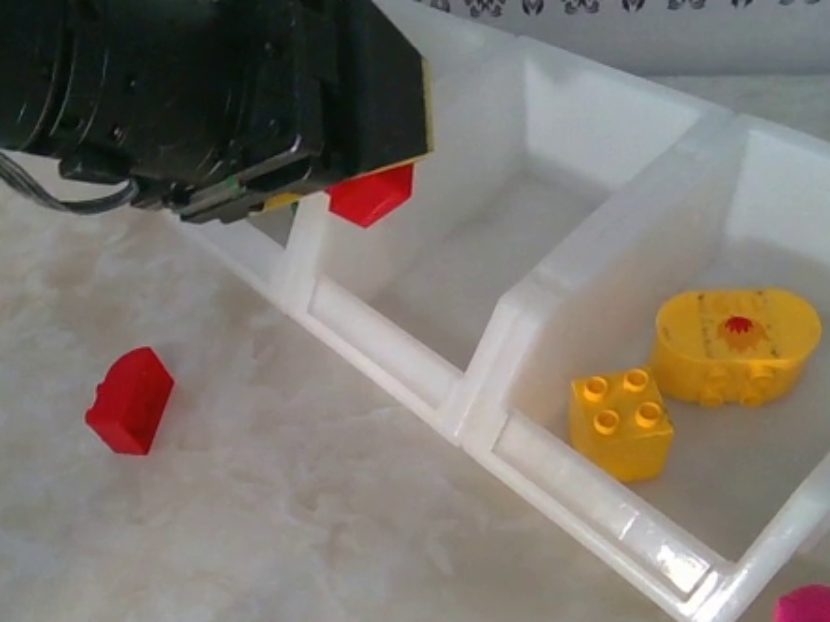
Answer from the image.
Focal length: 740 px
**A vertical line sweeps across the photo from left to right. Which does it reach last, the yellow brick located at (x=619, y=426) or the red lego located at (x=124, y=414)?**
the yellow brick

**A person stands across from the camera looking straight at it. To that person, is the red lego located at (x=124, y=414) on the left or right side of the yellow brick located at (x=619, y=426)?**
right

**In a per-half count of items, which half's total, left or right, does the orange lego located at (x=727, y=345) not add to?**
left

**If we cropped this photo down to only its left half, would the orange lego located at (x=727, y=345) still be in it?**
no

